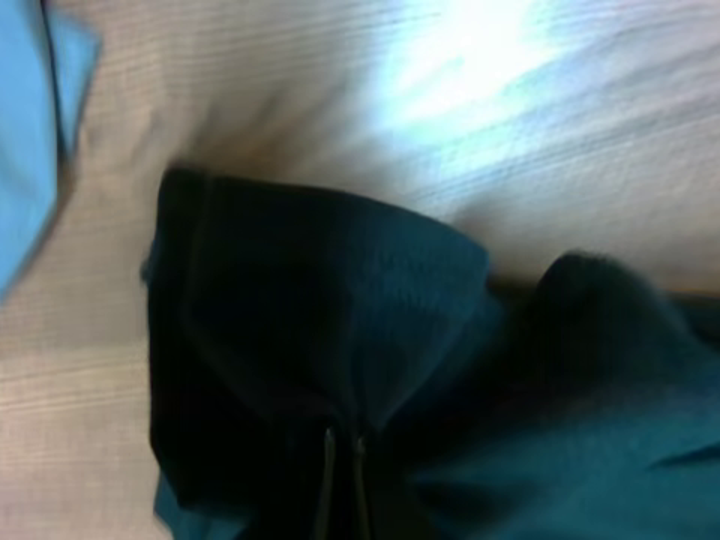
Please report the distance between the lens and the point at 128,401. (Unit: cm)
28.8

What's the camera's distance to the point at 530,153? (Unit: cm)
24.0

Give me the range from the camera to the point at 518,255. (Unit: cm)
25.7

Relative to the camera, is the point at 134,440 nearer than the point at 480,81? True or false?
False.

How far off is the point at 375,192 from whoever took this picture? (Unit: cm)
24.7

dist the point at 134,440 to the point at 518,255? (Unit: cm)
25.4

